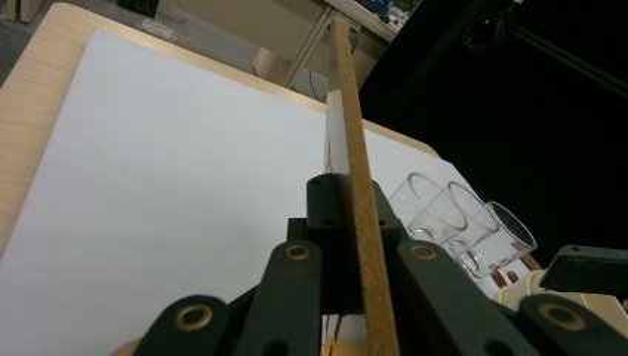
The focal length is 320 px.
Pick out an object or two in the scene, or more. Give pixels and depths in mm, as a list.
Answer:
- mat (354, 184): 76 mm

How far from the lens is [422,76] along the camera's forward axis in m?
1.59

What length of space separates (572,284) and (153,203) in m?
0.26

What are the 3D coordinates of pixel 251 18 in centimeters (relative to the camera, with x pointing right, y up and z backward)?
(-30.7, 79.4, -158.8)

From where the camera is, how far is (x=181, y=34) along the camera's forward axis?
6.809ft

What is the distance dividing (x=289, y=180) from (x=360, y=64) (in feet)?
5.69

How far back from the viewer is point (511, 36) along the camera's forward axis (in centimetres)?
136.7

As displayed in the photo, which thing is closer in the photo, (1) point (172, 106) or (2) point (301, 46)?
(1) point (172, 106)

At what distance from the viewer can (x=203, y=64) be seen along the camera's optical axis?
48.4cm

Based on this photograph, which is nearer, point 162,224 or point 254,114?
point 162,224

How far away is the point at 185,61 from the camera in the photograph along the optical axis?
0.46 meters

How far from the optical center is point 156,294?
0.640 ft

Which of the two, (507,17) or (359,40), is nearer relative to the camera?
(507,17)

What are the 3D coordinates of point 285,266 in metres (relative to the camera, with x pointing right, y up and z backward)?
(-0.006, -0.019, -0.068)

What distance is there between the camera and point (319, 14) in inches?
65.50

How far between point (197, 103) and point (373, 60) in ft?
5.76

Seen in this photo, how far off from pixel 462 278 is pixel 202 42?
2.44m

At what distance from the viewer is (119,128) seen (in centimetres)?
27.3
